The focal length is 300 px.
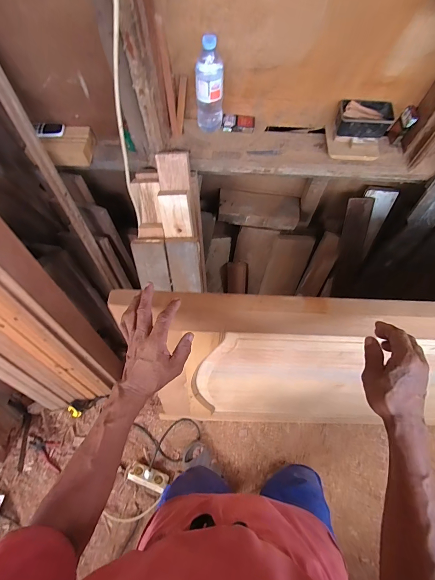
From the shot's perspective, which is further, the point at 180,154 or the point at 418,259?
the point at 418,259

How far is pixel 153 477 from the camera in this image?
3.947 feet

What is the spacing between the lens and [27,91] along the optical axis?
2.742 feet

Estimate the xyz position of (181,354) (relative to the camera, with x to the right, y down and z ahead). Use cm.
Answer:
(-5.9, 10.4, 48.9)

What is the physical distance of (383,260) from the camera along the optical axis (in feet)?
4.020

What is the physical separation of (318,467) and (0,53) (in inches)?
67.65

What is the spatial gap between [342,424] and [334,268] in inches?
26.37

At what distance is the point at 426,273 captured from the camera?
1.193 meters

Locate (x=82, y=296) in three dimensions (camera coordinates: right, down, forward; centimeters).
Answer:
(-57.2, 2.8, 127.2)

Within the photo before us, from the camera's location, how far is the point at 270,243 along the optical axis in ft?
4.052

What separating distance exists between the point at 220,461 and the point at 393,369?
1.062 metres

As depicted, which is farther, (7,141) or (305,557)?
(7,141)

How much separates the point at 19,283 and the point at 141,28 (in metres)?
0.651

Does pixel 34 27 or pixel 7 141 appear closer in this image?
pixel 34 27

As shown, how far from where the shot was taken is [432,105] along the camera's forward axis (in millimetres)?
788

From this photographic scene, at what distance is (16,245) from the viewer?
0.752 meters

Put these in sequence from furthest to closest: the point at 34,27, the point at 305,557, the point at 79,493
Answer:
the point at 34,27 → the point at 305,557 → the point at 79,493

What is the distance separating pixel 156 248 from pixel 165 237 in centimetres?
4.6

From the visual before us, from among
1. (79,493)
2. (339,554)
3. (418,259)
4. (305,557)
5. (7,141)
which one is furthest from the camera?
(418,259)

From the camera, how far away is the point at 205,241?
4.037 feet

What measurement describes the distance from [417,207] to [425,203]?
0.026 meters

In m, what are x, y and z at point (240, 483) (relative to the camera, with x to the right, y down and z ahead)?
(0.094, 0.790, 1.223)

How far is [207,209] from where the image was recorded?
1211 mm
